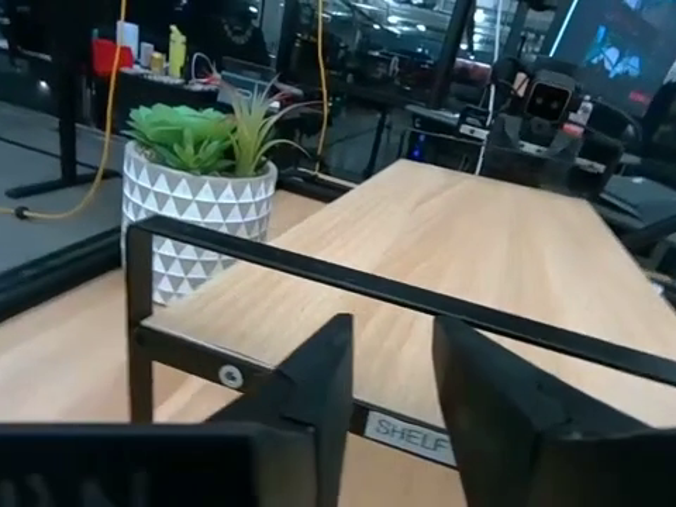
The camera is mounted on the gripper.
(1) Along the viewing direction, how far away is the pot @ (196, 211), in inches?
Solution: 14.5 inches.
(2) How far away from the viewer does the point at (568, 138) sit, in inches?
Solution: 20.3 inches.
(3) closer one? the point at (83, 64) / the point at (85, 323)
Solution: The point at (85, 323).
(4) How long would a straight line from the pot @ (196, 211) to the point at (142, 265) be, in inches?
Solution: 9.0 inches.
